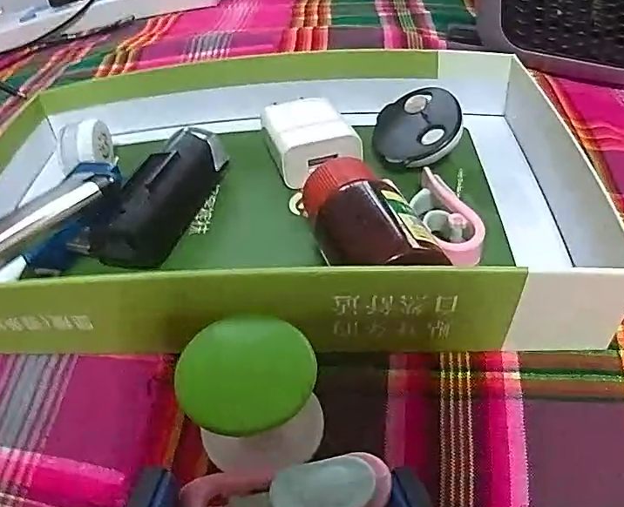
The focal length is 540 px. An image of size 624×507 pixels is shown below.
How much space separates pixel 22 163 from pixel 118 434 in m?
0.160

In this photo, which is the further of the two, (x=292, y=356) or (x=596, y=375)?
(x=596, y=375)

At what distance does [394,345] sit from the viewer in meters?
0.151

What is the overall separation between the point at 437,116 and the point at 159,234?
0.119 metres

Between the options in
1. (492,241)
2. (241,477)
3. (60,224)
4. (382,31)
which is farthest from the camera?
(382,31)

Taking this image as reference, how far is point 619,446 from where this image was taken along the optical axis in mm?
126

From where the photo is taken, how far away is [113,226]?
176 millimetres

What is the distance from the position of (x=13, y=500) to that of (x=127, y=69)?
0.971ft

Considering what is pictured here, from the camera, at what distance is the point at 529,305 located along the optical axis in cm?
13.6

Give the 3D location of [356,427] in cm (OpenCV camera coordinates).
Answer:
(1.2, 4.6, 13.8)

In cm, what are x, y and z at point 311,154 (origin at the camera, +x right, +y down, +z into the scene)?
(0.0, -3.8, 20.5)

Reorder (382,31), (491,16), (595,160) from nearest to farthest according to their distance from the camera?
(595,160) < (491,16) < (382,31)

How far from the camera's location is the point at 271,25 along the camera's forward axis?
0.382 meters

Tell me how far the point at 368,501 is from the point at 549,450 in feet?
0.196

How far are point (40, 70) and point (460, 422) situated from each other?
408 millimetres

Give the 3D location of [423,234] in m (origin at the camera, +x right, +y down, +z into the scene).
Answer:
(0.030, -0.006, 0.144)

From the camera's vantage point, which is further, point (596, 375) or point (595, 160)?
point (595, 160)

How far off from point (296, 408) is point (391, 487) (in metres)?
0.027

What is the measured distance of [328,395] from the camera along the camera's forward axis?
14.5 centimetres

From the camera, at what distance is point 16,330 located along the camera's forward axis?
153mm

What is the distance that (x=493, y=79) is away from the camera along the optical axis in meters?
0.239

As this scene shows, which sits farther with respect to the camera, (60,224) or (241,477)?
(60,224)

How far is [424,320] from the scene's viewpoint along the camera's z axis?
0.142 m
